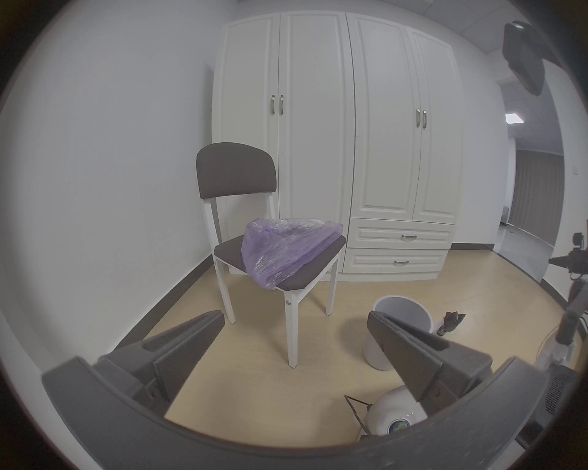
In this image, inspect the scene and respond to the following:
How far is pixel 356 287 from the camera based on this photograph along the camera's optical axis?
0.97 m

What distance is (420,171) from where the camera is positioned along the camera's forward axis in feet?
2.34

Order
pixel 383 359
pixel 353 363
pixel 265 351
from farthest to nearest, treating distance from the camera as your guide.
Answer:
pixel 265 351, pixel 353 363, pixel 383 359

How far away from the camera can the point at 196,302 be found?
2.668ft

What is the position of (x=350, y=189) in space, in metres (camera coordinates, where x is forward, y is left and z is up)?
(0.805, -0.303, 0.250)

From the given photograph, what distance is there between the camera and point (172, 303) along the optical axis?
0.76 metres

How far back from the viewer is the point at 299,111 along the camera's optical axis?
0.68 m

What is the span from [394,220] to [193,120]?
1.46m

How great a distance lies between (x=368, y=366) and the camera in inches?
18.88

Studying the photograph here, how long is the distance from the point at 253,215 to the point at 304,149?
0.47 m

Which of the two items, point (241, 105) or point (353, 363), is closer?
point (353, 363)

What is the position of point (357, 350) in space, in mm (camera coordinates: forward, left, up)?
(556, -270, -490)

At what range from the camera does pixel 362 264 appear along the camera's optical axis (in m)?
0.96

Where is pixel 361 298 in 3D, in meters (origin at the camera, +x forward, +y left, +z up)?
(0.873, -0.408, -0.375)

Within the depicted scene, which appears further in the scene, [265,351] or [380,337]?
[265,351]

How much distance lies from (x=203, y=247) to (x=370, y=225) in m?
1.18

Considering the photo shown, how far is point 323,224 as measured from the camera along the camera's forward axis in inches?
24.62

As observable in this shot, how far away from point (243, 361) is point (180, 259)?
2.371 ft

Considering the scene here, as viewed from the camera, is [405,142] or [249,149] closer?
[249,149]

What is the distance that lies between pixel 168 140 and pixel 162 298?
0.89 m

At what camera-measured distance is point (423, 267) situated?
91.8 cm

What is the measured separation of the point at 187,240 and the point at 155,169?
1.625 feet

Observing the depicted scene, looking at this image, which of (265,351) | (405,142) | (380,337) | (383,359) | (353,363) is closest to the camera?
(380,337)
